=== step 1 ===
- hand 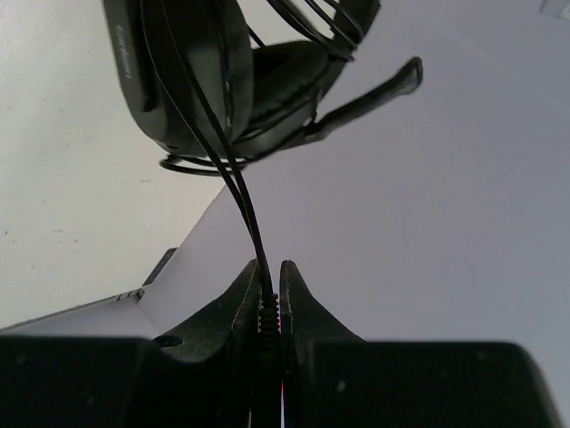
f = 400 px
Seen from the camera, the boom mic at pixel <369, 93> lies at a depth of 24 centimeters.
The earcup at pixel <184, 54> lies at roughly 17 centimeters from the camera.
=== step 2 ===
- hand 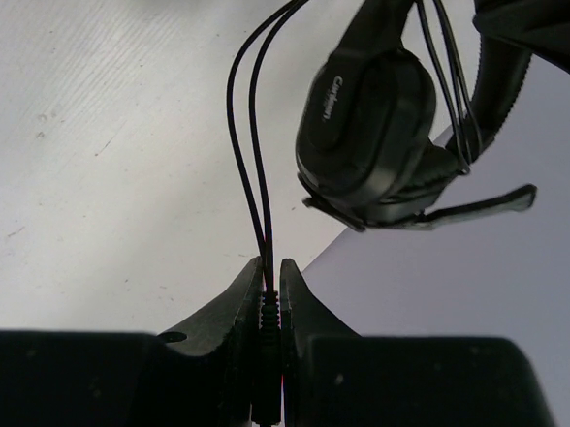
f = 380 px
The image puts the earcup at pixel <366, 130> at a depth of 20 centimeters.
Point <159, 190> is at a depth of 42 centimeters.
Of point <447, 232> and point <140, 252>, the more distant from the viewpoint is point <447, 232>.
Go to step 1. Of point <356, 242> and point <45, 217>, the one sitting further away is point <356, 242>.
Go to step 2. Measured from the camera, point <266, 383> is 10 centimeters away.
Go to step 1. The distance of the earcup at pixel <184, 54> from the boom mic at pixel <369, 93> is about 12 centimeters.
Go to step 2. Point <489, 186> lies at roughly 70 centimeters from the camera.
